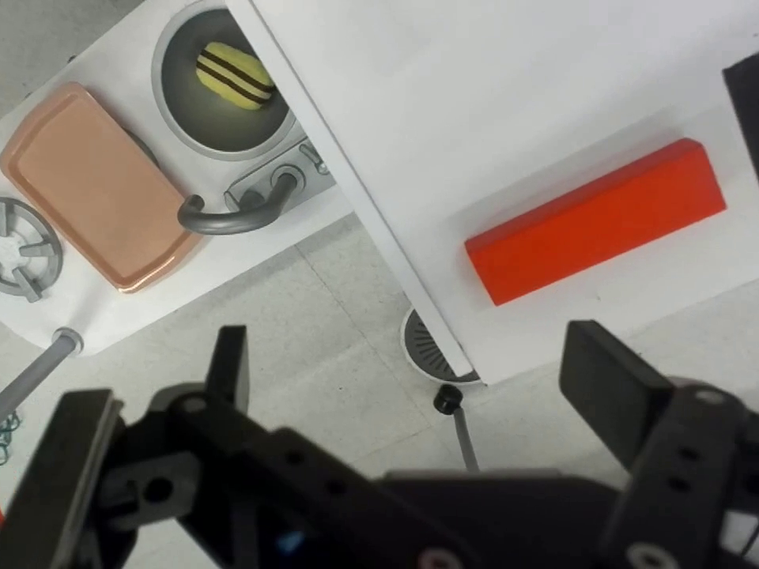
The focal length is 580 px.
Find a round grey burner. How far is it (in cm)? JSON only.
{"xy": [37, 250], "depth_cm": 71.7}
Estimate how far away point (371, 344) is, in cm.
123.0
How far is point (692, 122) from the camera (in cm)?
21.8
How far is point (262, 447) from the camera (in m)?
0.09
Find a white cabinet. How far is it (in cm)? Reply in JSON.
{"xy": [549, 94], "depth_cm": 22.4}
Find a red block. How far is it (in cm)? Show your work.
Pixel: (596, 224)
Endpoints: (579, 188), (611, 258)
Apparent size = sqrt((611 - 579)^2 + (258 - 188)^2) = 77 px
True size: about 3.1 cm
Distance = focal length * true size / apparent size = 580 * 3.1 / 77 = 23.4 cm
